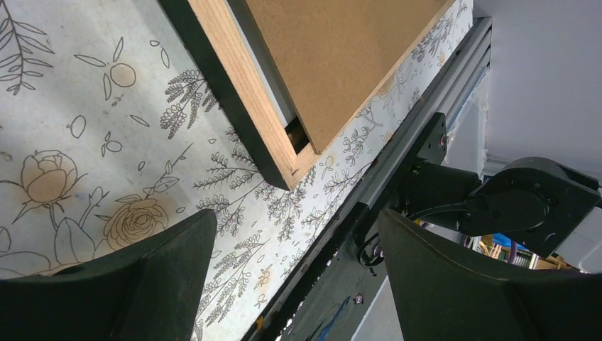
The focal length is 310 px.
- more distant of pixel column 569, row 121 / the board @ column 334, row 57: pixel column 569, row 121
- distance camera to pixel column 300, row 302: 243 millimetres
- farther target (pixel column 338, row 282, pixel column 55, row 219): pixel column 338, row 282
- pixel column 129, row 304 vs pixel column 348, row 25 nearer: pixel column 129, row 304
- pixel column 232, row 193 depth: 171 millimetres
